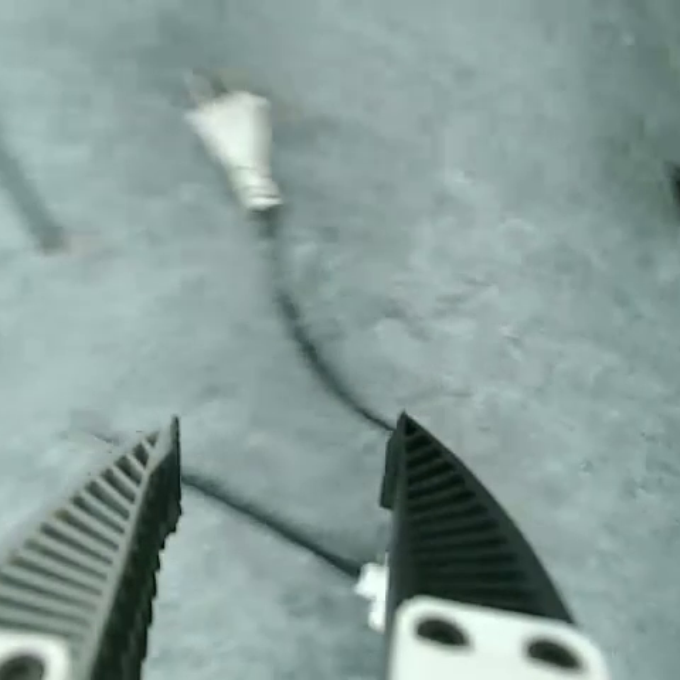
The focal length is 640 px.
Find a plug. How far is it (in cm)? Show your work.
Position in the image: (231, 121)
Edges: (225, 87), (239, 201)
Size in the image = √((239 - 225)² + (201 - 87)²) = 115 px
Actual size ≈ 4.2 cm
Distance from the camera = focal length · actual size / size in the image = 640 · 4.2 / 115 = 23.4 cm
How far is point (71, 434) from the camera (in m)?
0.261
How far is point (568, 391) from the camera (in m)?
0.237
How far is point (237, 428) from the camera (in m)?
0.252
